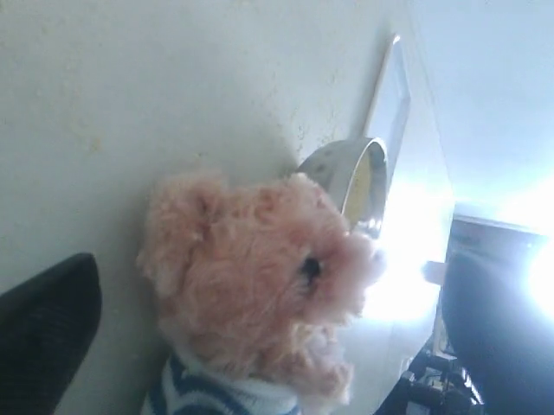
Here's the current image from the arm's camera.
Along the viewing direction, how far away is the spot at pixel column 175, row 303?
193mm, roughly.
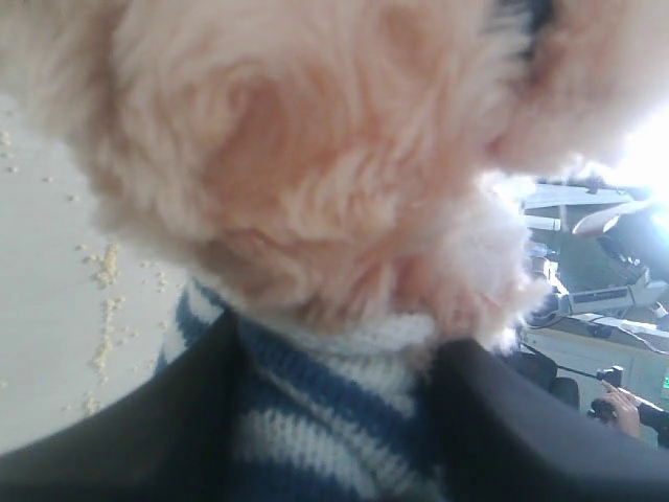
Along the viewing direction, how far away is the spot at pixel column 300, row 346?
88mm, roughly.
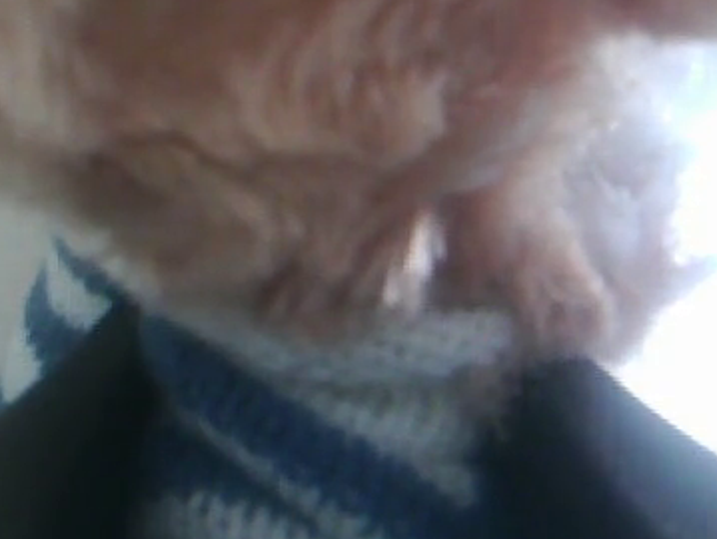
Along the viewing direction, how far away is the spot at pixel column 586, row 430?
90mm, roughly.
